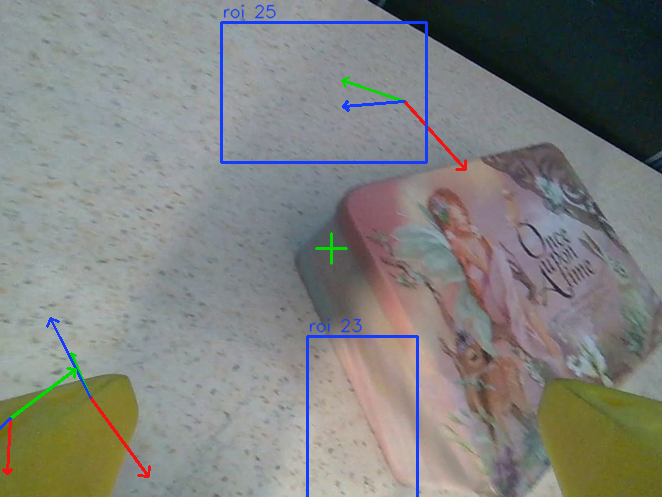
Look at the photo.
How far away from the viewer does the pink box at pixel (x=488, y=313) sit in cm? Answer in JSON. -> {"answer_cm": 23.6}
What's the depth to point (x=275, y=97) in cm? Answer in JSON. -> {"answer_cm": 35.4}
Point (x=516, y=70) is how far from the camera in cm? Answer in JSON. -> {"answer_cm": 55.7}
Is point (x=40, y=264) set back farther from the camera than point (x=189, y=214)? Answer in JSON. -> {"answer": false}
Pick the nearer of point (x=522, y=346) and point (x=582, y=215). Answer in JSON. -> {"answer": "point (x=522, y=346)"}
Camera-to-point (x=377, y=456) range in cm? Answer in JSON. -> {"answer_cm": 26.2}
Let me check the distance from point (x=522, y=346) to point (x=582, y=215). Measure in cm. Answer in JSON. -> {"answer_cm": 15.2}
